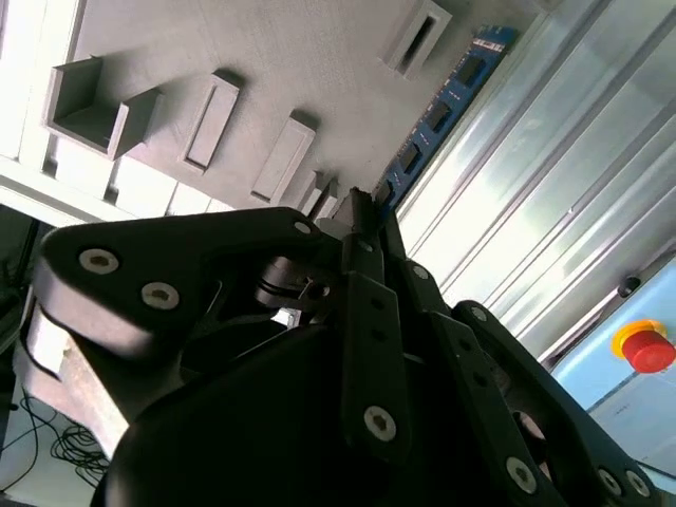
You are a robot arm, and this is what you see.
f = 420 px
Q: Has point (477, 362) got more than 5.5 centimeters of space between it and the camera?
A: yes
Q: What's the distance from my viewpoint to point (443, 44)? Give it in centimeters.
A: roughly 22.3 centimeters
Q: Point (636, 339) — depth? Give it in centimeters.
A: roughly 28.3 centimeters
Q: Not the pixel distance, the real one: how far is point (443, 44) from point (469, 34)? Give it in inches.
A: roughly 0.6 inches
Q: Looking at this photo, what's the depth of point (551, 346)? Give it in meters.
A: roughly 0.343 meters
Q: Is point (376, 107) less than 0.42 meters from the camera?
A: yes
